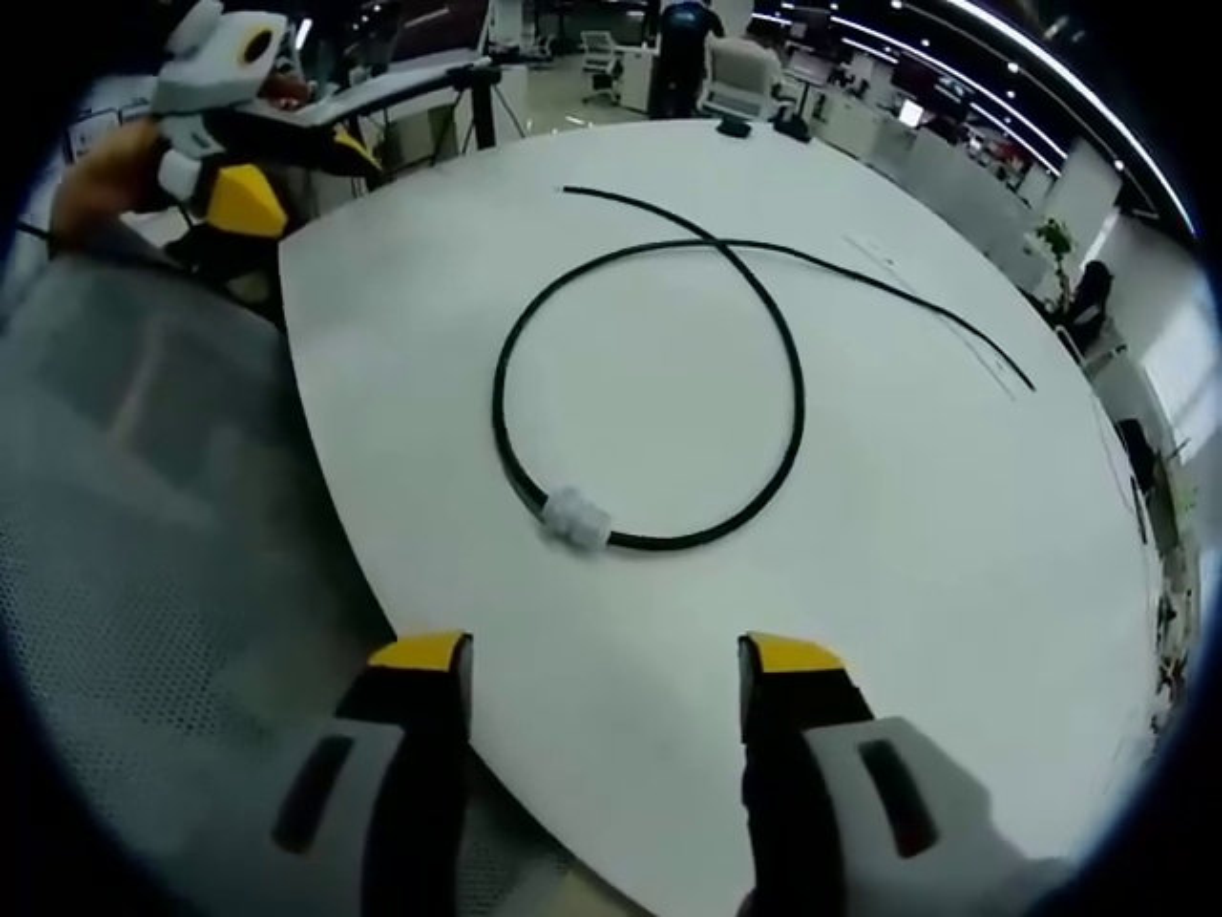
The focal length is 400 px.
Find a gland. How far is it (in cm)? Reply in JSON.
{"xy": [575, 516], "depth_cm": 18.1}
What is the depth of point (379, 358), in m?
0.24
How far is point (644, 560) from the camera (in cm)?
18.9
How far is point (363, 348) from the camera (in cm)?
24.5
